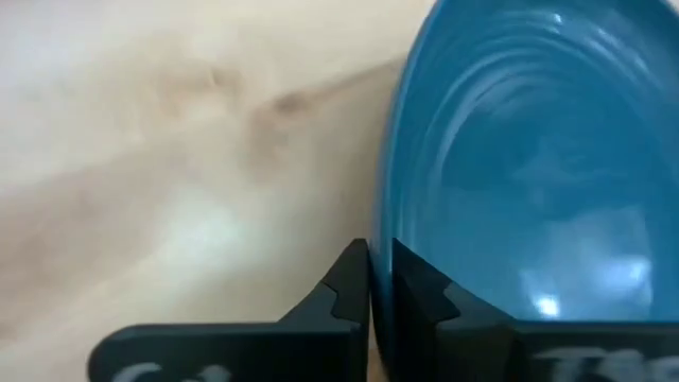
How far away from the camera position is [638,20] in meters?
0.168

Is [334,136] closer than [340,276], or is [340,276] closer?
[340,276]

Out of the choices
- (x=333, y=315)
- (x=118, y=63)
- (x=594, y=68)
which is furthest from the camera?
(x=594, y=68)

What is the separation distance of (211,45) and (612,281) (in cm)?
20.8

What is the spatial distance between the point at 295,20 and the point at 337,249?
0.105m

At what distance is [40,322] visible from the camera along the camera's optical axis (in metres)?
0.106

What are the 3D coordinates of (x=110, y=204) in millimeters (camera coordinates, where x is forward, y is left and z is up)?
(118, 81, -3)

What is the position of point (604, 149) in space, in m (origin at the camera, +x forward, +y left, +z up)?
(0.167, -0.128, 0.022)

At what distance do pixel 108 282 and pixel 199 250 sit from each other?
0.030 meters

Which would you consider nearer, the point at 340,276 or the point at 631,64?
the point at 340,276

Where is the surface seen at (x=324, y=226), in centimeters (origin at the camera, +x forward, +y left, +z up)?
(13.8, 0.7, -1.3)

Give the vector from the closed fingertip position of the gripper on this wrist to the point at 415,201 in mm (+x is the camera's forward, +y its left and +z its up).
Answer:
(15, -16, 17)

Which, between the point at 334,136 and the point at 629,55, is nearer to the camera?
the point at 334,136

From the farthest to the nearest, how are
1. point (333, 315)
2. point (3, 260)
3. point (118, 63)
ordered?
point (118, 63)
point (3, 260)
point (333, 315)

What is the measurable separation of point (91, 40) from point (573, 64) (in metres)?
0.208

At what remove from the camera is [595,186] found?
163 millimetres

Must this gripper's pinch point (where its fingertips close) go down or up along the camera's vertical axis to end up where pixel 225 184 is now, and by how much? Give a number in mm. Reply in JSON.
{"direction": "up", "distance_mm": 23}

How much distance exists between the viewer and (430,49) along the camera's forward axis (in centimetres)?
12.3

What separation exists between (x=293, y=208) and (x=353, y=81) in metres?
0.066

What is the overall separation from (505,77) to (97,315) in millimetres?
180

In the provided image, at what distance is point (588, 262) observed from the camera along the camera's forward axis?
156mm

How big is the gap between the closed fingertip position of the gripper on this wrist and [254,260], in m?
0.047

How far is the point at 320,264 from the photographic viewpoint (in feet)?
0.438

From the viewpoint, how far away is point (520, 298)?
141mm

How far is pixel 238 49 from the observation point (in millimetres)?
145

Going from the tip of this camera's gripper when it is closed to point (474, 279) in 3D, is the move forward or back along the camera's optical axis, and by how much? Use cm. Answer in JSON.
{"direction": "forward", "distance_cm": 2.5}

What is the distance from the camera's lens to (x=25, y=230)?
11.0cm
